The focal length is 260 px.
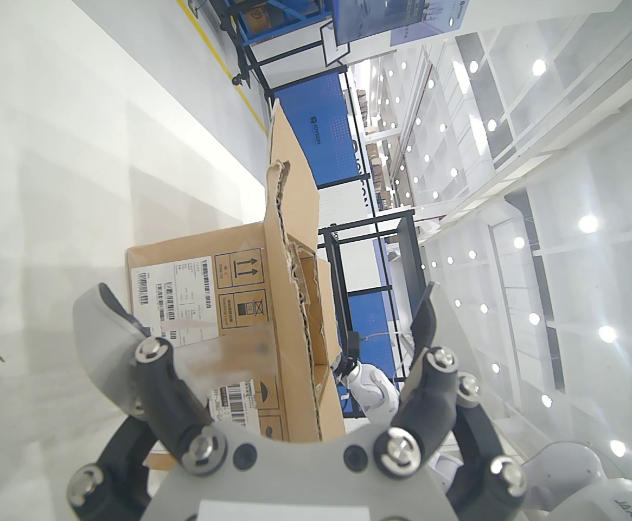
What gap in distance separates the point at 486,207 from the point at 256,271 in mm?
5767

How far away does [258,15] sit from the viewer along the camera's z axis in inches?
102.43

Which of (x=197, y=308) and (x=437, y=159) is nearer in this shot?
(x=197, y=308)

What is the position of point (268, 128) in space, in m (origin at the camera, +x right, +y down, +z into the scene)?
(-0.628, -1.734, 3.441)

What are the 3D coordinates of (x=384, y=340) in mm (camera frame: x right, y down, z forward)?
(801, 934, 3013)

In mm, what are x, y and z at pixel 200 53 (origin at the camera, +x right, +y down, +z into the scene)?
(-860, -1547, 1890)

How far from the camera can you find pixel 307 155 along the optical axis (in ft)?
11.248

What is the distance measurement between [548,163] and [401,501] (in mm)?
5401

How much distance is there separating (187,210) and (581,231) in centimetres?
496.0

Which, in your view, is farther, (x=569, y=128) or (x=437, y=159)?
(x=437, y=159)

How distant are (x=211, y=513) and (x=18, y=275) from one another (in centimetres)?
22.8

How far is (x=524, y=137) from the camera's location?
12.734 ft

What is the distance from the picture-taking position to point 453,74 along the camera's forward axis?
173.42 inches

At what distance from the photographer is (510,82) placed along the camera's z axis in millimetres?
3866

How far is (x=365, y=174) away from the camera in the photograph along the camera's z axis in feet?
10.820

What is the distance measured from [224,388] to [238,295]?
8.6 centimetres

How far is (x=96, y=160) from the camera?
9.65 inches

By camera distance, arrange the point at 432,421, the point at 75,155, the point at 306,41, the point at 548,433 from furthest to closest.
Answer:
the point at 548,433, the point at 306,41, the point at 75,155, the point at 432,421

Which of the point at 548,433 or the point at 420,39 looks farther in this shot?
the point at 548,433

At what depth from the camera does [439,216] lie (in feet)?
17.649

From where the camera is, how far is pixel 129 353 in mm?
77

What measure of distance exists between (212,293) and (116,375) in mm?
166

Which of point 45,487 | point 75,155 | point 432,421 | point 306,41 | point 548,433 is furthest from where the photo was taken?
point 548,433
